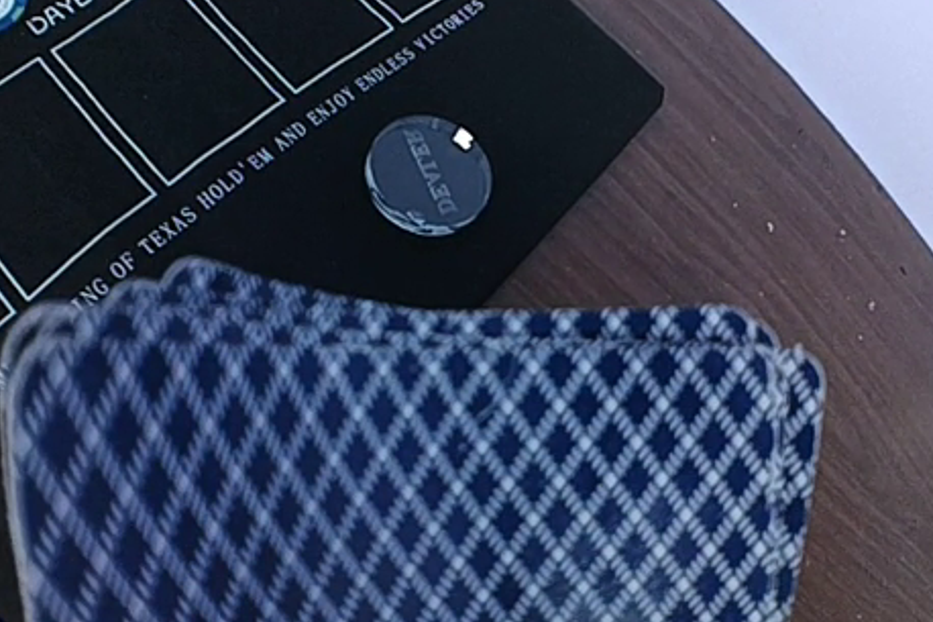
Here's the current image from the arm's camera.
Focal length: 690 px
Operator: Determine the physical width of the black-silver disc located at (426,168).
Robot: ~6.1 centimeters
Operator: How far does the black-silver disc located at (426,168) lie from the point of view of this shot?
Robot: ~31.7 centimeters
